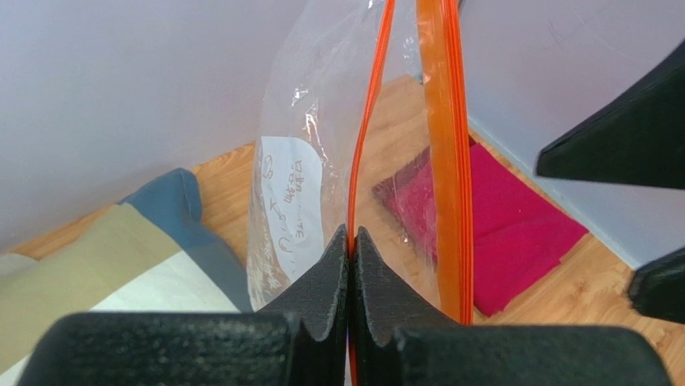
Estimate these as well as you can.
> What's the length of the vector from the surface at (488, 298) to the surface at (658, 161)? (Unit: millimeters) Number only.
434
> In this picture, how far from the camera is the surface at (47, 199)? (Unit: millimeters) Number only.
558
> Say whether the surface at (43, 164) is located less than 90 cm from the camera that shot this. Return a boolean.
True
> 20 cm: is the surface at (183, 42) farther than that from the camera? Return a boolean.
True
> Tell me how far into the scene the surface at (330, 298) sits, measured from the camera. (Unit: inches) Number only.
3.5
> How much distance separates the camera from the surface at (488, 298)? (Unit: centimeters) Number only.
58.3
